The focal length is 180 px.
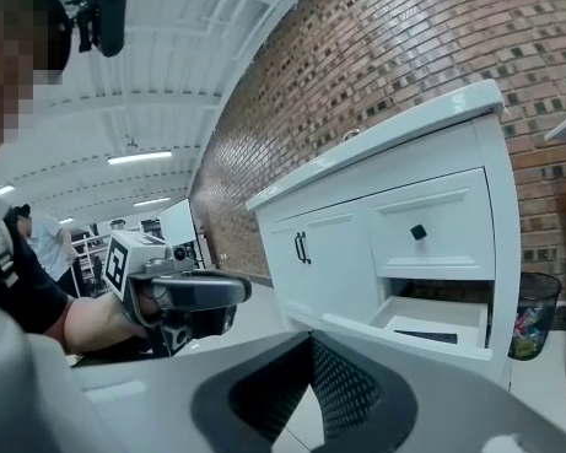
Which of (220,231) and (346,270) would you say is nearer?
(346,270)

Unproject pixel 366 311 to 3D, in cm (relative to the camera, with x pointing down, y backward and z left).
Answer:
(26.0, -49.5, -25.2)

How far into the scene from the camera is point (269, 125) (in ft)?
5.14

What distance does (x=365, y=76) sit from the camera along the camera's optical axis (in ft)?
2.55

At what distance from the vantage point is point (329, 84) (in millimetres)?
976

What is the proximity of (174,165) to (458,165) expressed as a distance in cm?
472.5

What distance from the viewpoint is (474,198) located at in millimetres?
237

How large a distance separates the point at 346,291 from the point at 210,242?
13.808 ft

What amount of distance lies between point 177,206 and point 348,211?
4.08m

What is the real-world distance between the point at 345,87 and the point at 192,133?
10.465 ft

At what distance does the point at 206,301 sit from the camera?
0.541 ft

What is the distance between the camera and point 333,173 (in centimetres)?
51.6

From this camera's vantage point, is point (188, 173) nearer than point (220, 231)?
No

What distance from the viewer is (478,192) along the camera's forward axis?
0.23 m

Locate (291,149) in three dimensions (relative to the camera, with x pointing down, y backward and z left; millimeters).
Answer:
(-590, -1371, -56)

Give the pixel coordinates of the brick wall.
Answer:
[432,41]

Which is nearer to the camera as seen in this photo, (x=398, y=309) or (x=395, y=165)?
(x=395, y=165)

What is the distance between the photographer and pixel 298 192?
66.2cm
